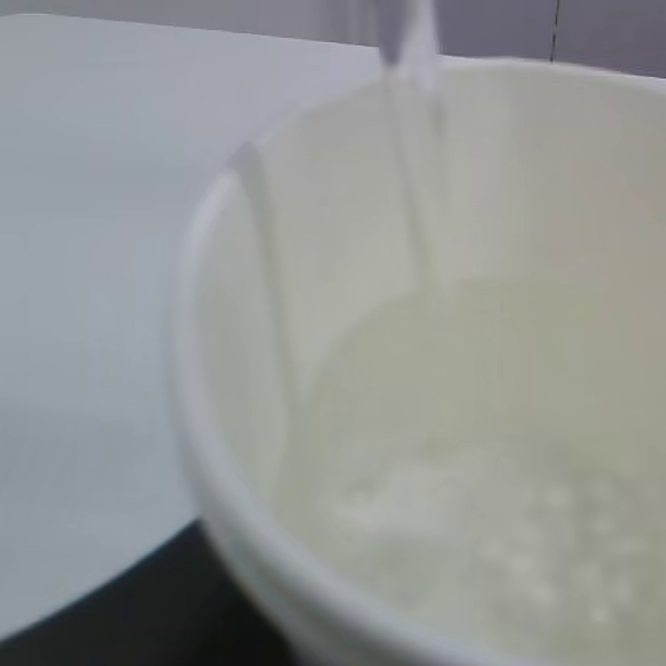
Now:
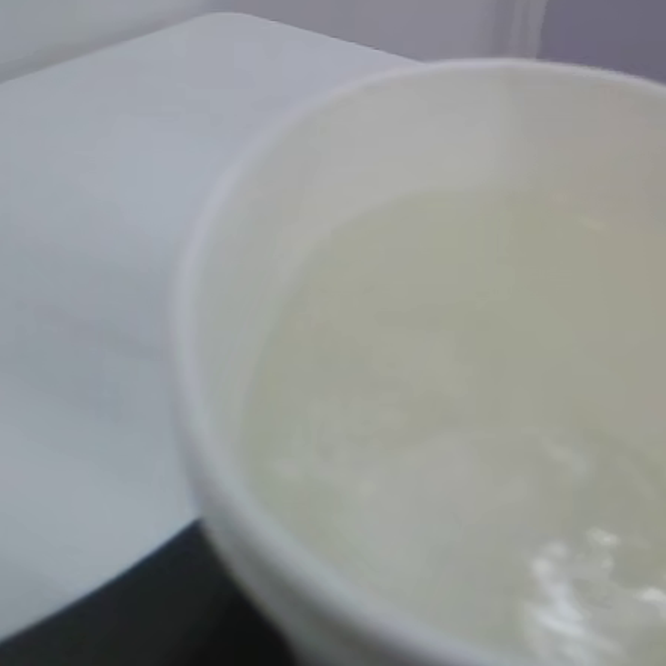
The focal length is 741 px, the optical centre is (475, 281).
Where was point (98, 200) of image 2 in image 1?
out of view
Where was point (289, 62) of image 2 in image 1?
[85, 57]
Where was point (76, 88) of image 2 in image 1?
out of view
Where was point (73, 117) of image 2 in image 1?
out of view
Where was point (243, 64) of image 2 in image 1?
[33, 67]
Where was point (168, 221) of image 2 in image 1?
out of view
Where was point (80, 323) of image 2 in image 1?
out of view
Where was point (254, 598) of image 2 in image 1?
on the gripper
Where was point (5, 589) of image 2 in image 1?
out of view
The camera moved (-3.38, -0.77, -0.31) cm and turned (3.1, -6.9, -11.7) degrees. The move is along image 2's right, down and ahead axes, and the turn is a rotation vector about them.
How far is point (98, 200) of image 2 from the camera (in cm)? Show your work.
Match in image 1: out of view, so can't triangulate
Estimated depth ≈ 39.1 cm
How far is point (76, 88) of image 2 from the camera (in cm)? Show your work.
Match in image 1: out of view, so can't triangulate
Estimated depth ≈ 49.6 cm
